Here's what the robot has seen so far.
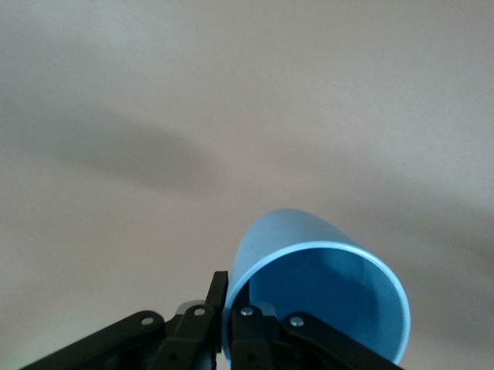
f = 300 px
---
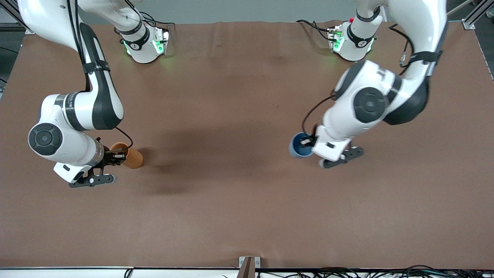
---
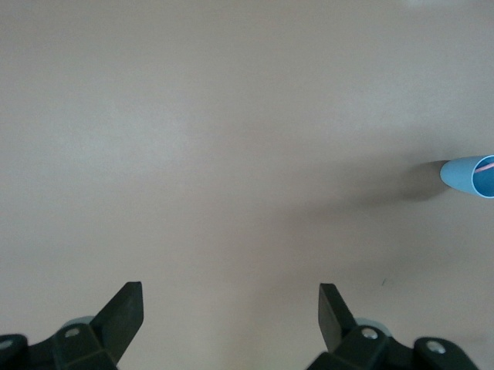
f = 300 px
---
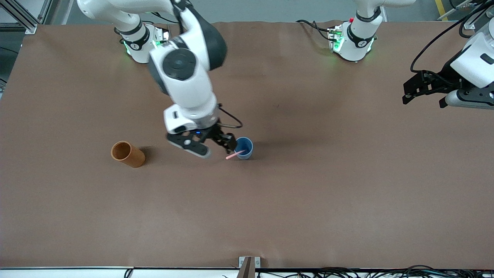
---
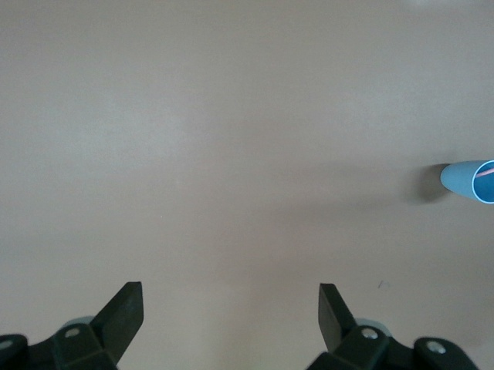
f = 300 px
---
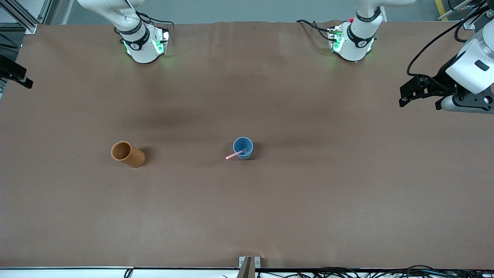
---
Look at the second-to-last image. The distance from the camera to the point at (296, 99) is 59.8 centimetres.
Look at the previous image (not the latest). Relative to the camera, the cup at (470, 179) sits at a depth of 52.8 centimetres.
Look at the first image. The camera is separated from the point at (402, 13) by 34.4 centimetres.
